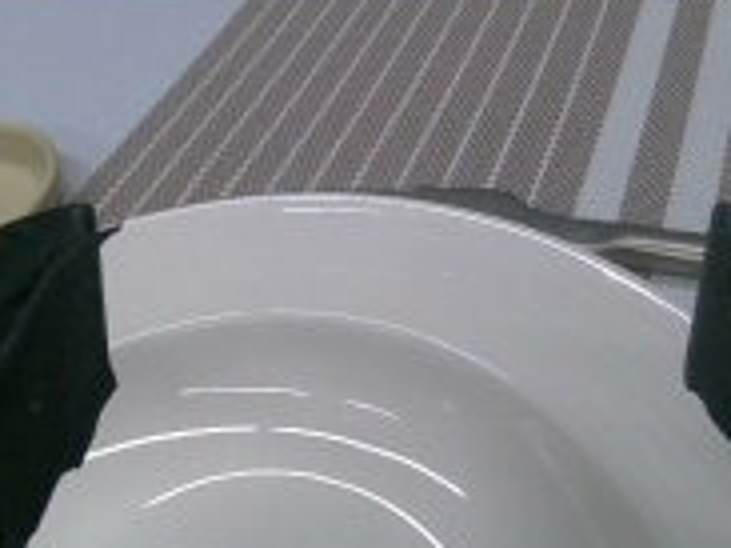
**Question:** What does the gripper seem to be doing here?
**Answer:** It seems to be handling a white plate at a table, with a dark jaw on each side of it.

**Question:** I'd like to know how much farther the spot at pixel (669,278) is than the spot at pixel (213,530) from where the camera is. Measure in cm. Write numbers in words.
**Answer:** Four centimetres.

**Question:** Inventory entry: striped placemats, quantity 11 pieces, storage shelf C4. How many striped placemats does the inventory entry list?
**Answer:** The entry lists 11 pieces.

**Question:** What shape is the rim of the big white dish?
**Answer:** Round, with a curved edge

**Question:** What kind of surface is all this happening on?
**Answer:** It is a pale surface with a striped, woven-looking mat on it.

**Question:** Work out how far the white plate at (385,438) is from the camera's viewpoint. Measure in cm. Write numbers in words.
**Answer:** Eighteen centimetres.

